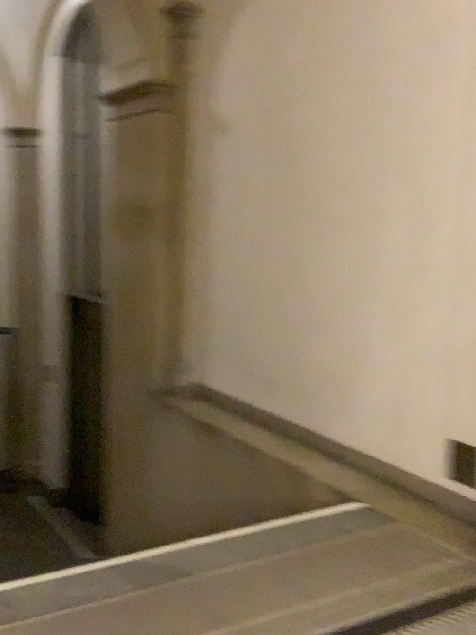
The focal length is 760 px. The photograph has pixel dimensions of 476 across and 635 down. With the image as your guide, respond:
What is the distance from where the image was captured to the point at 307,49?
15.9 feet

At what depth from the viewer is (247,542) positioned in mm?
3492

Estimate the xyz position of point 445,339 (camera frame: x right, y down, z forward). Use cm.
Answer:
(107, 12, 389)

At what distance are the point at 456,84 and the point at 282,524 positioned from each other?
7.69ft

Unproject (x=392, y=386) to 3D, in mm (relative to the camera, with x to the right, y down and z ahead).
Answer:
(874, 386, 4269)

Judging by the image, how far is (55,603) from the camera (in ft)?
9.59

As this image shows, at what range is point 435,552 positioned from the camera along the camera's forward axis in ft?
11.3

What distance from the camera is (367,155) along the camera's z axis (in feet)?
14.3

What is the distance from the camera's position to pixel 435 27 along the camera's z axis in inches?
152

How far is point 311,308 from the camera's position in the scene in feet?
16.1

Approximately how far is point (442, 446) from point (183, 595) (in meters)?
1.66

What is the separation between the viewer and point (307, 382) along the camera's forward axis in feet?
16.3

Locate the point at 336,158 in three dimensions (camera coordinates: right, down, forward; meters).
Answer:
(0.60, -0.97, 4.62)

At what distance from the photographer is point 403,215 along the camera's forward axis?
4126 mm
